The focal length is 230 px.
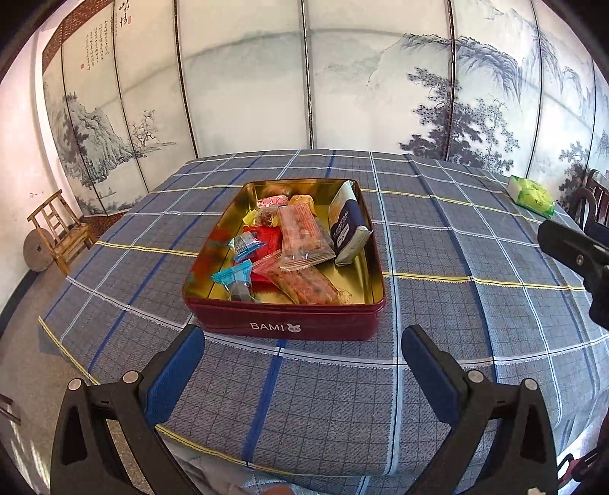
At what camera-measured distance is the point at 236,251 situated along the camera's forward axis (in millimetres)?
256

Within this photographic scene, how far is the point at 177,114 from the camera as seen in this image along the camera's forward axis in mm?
759

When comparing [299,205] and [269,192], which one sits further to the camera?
[269,192]

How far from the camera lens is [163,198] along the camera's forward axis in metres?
0.480

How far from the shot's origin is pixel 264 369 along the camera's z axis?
0.184 meters

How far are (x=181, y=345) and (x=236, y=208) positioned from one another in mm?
271

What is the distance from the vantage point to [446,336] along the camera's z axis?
0.191 metres

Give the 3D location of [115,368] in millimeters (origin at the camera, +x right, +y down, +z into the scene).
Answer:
(-204, 119, 172)

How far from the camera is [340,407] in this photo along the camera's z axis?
0.155 m

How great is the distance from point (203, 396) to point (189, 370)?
11.4cm

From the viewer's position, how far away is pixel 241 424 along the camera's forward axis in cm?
14.6

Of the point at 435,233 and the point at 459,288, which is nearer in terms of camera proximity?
the point at 459,288

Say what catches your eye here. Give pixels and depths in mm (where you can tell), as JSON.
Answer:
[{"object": "red tin", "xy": [284, 328], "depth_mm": 192}, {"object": "small wooden chair", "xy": [59, 232]}]

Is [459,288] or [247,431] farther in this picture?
[459,288]

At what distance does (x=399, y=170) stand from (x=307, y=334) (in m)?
0.480

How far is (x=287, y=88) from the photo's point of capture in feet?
2.150

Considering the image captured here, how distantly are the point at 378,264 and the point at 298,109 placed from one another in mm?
736

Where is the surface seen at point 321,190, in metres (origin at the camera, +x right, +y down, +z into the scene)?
(0.029, -0.109, 0.361)
